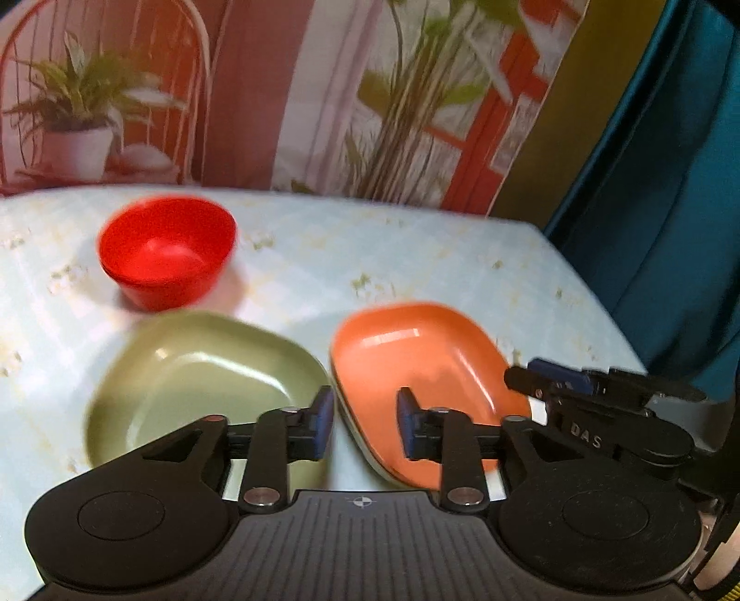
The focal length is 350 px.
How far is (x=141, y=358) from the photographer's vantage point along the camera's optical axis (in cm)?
20.4

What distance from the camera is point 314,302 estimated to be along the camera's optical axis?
12.58 inches

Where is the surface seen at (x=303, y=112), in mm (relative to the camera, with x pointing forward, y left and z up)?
(436, 86, 289)

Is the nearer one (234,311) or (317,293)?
(234,311)

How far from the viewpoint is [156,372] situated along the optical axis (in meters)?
0.211

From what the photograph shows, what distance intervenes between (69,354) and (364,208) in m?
0.406

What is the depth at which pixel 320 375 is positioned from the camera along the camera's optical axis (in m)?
0.231

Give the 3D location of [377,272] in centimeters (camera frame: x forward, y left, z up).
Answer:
(37.6, -1.6, 4.3)

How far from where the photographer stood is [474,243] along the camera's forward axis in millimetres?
491

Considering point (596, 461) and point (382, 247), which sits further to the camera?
point (382, 247)

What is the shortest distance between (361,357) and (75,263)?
0.992 ft

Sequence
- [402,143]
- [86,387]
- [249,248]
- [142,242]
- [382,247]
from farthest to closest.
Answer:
[402,143] > [382,247] > [249,248] > [142,242] > [86,387]

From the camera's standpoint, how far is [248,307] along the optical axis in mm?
293

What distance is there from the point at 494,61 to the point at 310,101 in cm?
29.1

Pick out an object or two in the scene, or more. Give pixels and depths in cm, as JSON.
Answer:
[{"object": "green plate", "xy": [204, 384], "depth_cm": 22.4}, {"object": "red bowl", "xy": [167, 252], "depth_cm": 28.5}]

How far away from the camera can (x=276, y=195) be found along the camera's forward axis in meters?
0.442

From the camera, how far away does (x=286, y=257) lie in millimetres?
353

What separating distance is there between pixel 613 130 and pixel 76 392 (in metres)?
0.954
